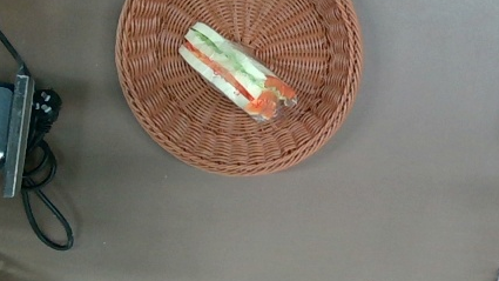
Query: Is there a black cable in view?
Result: Yes, there is a black cable on the left side.
Query: What's the biggest dimension of the sandwich at <236, 71>?
Result: 14.6 centimeters
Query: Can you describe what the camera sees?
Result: A woven brown basket holding a sandwich in clear wrapping sits on a plain grey-brown surface. On the left there is a black cable with a plug, next to a metal object that is partly out of view. The rest of the surface is mostly empty.
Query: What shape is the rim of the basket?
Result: Round, partly cut off
Query: How wide should I open the fingers to get around the sandwich at <236, 71>?
Result: 5.3 centimeters
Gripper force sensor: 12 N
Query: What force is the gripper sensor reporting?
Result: 12 N
